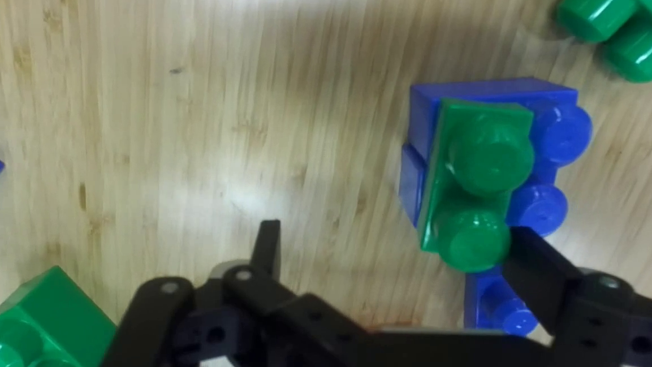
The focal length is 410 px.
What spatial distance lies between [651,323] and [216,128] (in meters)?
0.191

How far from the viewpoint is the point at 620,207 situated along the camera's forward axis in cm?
24.0

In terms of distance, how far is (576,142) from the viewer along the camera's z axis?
6.51 inches

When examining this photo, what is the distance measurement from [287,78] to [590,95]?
0.156m

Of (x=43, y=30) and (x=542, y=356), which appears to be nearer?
(x=542, y=356)

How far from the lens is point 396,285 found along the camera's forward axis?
0.843 ft

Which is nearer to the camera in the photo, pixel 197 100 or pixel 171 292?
pixel 171 292

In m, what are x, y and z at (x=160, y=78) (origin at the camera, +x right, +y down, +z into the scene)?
(-0.082, -0.053, 0.207)

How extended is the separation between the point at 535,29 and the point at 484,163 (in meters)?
0.104

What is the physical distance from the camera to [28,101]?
0.209 metres

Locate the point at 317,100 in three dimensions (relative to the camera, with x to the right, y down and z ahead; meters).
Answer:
(-0.004, -0.043, 0.213)

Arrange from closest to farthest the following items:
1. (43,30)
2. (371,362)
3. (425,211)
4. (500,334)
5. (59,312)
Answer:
(371,362), (500,334), (425,211), (43,30), (59,312)

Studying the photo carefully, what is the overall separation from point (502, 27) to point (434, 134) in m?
0.079

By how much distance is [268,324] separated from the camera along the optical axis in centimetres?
9.4

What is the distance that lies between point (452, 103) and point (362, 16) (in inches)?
2.85

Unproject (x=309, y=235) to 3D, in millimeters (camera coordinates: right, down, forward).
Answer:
(-10, 30, 242)

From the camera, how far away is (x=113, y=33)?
19.9cm

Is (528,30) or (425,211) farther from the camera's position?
(528,30)

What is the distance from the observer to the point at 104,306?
256 millimetres

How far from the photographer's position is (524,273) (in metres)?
0.146

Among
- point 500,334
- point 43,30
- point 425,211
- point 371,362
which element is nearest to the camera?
point 371,362

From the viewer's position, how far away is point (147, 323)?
92 mm
